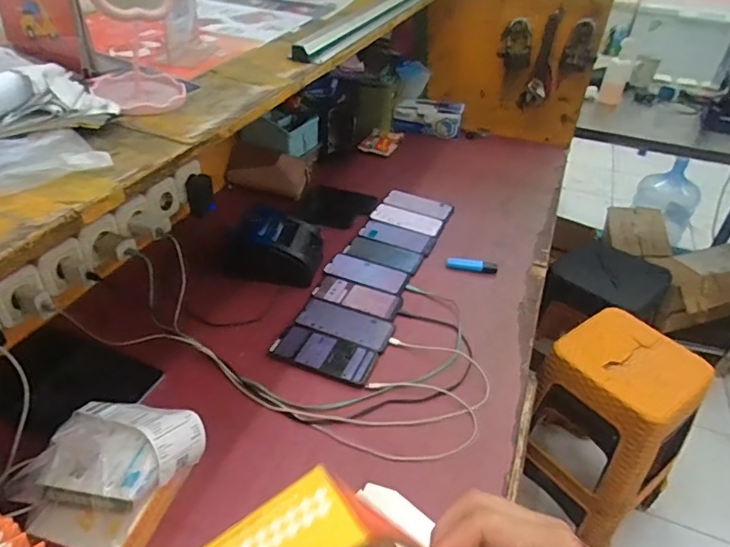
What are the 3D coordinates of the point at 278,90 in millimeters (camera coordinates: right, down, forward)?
(-111, -235, 656)

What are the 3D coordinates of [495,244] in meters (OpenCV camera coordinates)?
(0.300, -0.066, 1.180)

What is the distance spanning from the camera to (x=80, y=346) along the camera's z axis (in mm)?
990

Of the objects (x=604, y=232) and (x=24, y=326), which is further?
(x=604, y=232)

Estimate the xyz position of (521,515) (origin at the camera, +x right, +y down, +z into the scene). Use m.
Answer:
(0.079, 0.123, 0.260)

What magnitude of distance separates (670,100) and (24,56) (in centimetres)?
206.8

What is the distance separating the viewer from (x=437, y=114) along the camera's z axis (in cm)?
157.7

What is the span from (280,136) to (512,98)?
79.9 centimetres

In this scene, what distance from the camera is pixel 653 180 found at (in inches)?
100.20

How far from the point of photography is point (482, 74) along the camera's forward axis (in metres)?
1.667

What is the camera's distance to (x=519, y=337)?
909 millimetres

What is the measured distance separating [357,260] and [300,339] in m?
0.264

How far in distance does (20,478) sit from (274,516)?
1.566 ft

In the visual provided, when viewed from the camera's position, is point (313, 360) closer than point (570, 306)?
Yes

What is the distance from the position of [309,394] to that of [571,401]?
73.4cm

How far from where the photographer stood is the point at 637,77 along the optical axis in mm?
1977

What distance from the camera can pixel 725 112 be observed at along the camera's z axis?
175.0 centimetres

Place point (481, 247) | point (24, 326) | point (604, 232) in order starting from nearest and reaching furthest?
point (24, 326), point (481, 247), point (604, 232)

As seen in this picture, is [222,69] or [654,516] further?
[654,516]

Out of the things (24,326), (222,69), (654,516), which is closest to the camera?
(222,69)

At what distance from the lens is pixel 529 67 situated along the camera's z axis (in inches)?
61.23

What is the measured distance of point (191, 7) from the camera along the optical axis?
0.736 metres

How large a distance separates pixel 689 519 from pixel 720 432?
14.03 inches
